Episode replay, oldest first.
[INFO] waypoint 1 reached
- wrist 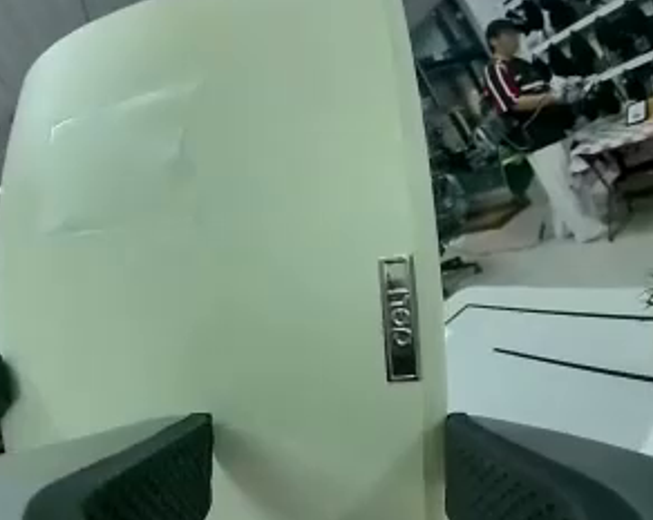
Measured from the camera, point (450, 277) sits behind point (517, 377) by 2.5 metres.
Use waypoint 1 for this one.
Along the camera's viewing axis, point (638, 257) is 1.5 metres out.
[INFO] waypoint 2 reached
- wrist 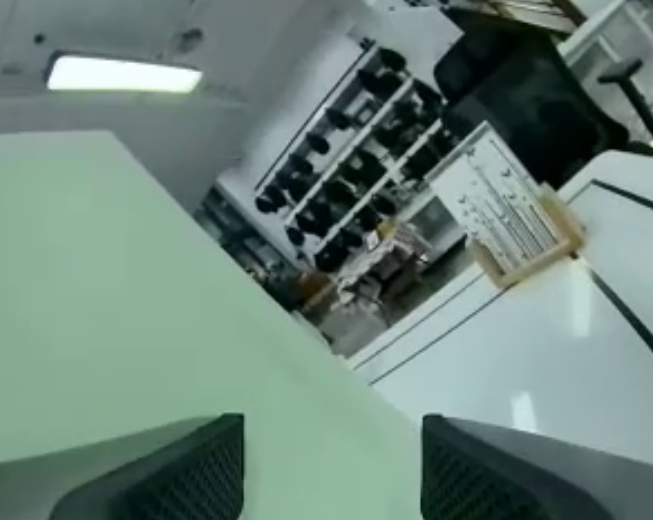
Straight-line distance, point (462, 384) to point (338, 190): 3.0 metres.
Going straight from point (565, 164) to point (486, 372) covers 1.2 metres.
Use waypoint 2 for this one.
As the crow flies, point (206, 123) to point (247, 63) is 0.8 metres.
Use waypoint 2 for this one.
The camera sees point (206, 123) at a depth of 3.5 metres.
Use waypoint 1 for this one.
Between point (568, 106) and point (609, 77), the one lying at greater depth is point (568, 106).
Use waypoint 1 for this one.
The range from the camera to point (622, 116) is 1.8 metres.
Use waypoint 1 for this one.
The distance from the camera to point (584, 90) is 2.0 metres.
